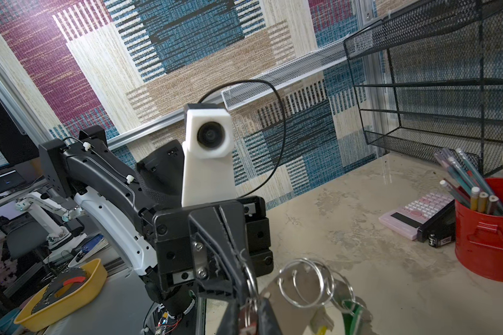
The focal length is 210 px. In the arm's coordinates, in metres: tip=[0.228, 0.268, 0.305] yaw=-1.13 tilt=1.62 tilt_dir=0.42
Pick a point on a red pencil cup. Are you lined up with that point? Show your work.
Red pencil cup: at (499, 247)
Spot straight below the gripper: (257, 325)
Offset right in the picture ≈ 0.288 m
Offset up in the picture ≈ 0.165 m
Picture right, in the arm's axes = (cos(yaw), sin(yaw)) = (cos(-1.13), sin(-1.13)) = (0.427, -0.904)
Picture up, in the arm's axes = (-sin(yaw), cos(yaw)) = (0.904, 0.427)
Move = offset right * picture right + offset up * picture up = 0.288 * (0.427, -0.904) + 0.165 * (0.904, 0.427) = (0.272, -0.190) m
New position = tip + move = (0.228, 0.268) + (0.272, -0.190) = (0.500, 0.078) m
Length of the move = sqrt(0.272^2 + (-0.190)^2) = 0.332 m
Lined up (within 0.02 m)? 0.332 >= 0.02, so no
